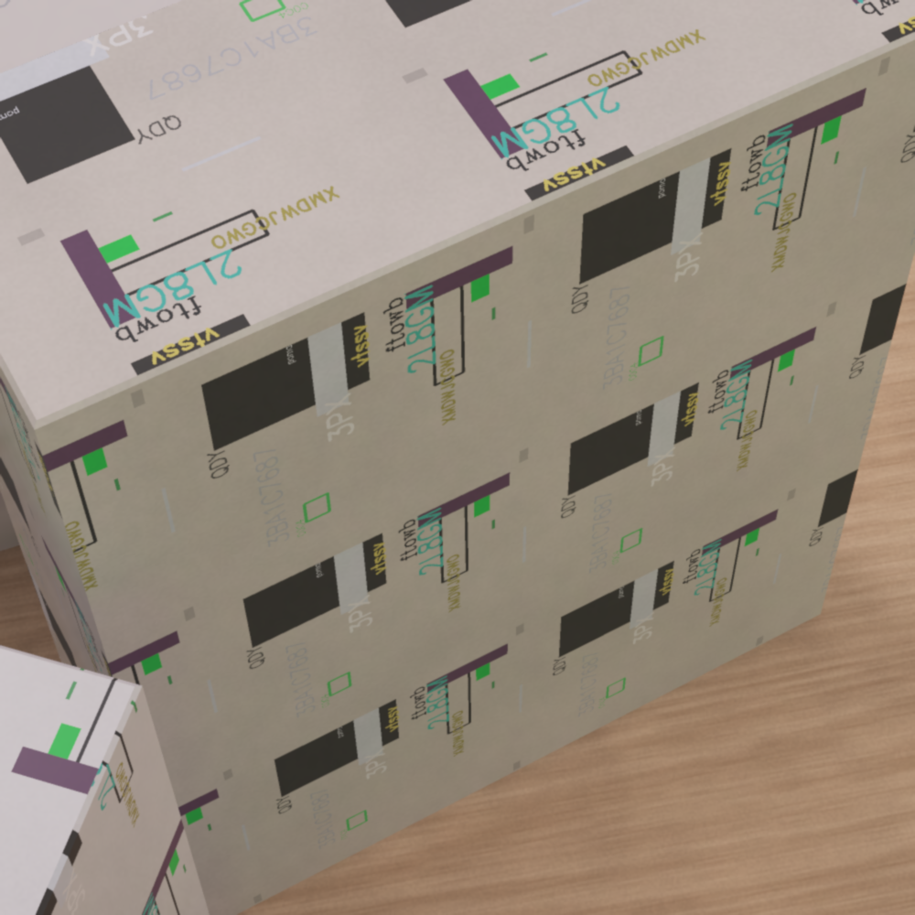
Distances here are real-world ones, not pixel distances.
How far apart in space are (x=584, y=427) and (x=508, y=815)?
0.433ft

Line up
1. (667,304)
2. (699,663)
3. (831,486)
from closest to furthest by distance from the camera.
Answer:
(667,304), (831,486), (699,663)

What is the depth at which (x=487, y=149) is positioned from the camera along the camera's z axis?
333mm

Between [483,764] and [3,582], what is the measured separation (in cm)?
12.5

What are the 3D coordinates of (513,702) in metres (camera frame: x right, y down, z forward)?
(0.012, 0.051, 0.464)

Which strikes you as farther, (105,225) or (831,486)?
(831,486)

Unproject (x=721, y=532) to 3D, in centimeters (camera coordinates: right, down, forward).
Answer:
(5.3, 1.5, 45.1)

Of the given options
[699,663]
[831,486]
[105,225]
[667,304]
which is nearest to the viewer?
[105,225]

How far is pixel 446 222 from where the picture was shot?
326mm

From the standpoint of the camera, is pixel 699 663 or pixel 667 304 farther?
pixel 699 663

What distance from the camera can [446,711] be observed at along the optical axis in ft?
1.48

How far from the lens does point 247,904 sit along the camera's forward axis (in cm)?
47.6

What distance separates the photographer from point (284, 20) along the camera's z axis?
1.142ft

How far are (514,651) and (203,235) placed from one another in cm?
14.8

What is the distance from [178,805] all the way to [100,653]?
0.190 ft

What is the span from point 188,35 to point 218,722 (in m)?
0.13

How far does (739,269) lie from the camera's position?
37.3 cm

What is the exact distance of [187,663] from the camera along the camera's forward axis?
38.1 centimetres

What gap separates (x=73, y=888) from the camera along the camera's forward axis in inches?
12.98

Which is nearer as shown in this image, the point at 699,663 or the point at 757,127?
the point at 757,127

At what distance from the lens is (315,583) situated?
382mm

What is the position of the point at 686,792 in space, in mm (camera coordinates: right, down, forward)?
(51, 74, 492)

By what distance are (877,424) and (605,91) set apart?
224 millimetres
